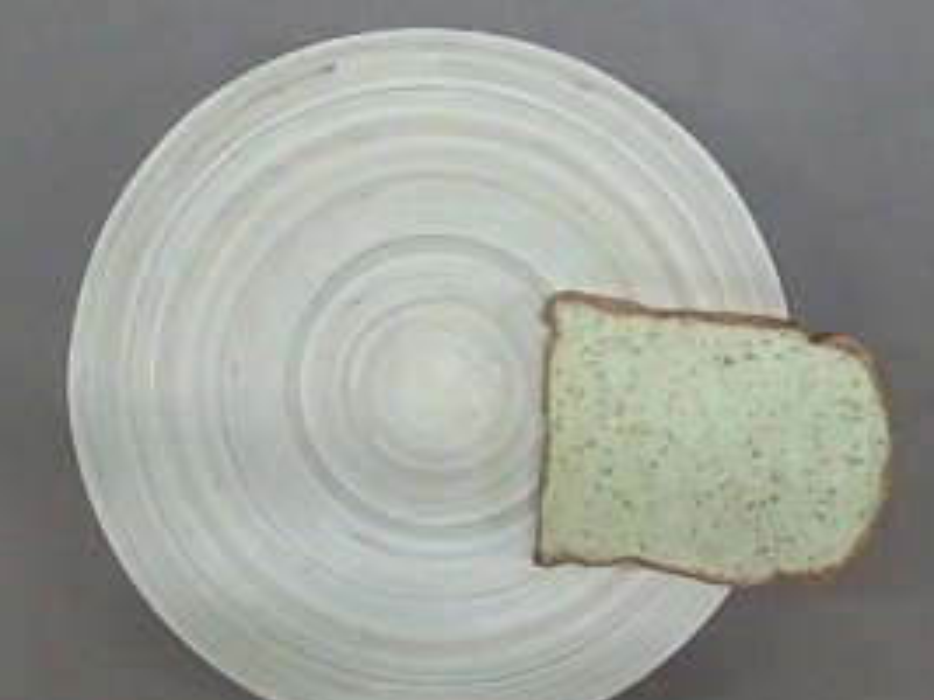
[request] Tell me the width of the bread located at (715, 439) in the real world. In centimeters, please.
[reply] 13.7
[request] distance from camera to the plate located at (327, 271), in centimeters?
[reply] 57.1
